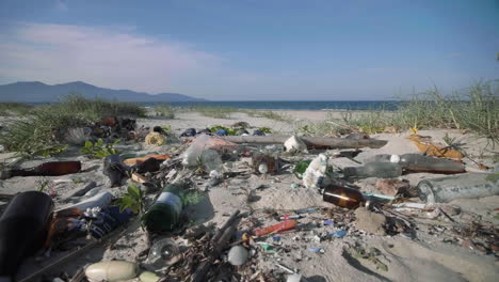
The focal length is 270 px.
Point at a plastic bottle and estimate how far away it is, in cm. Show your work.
Position in the image: (48, 169)
Edges: (9, 173), (80, 166)
Span in pixels = sqrt((80 - 9)^2 + (173 - 166)^2) = 71 px
Actual span ≈ 32.5 cm
Distance = focal length * actual span / span in pixels = 270 * 32.5 / 71 = 123.6 cm
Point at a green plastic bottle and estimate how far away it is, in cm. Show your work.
Position in the image: (164, 209)
Edges: (151, 231), (179, 185)
Span in pixels = sqrt((179 - 151)^2 + (231 - 185)^2) = 54 px
Actual span ≈ 15.3 cm
Distance = focal length * actual span / span in pixels = 270 * 15.3 / 54 = 76.5 cm
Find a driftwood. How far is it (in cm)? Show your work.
Position in the image: (308, 140)
Edges: (223, 138), (385, 144)
Span in pixels = sqrt((385 - 223)^2 + (144 - 138)^2) = 162 px
Actual span ≈ 97.7 cm
Distance = focal length * actual span / span in pixels = 270 * 97.7 / 162 = 162.8 cm
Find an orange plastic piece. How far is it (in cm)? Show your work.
Position in the image: (435, 149)
Edges: (408, 138), (462, 158)
Span in pixels = sqrt((462 - 408)^2 + (158 - 138)^2) = 58 px
Actual span ≈ 27.6 cm
Distance = focal length * actual span / span in pixels = 270 * 27.6 / 58 = 128.5 cm
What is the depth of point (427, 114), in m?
1.781
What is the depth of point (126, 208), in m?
0.842
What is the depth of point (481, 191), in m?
0.928
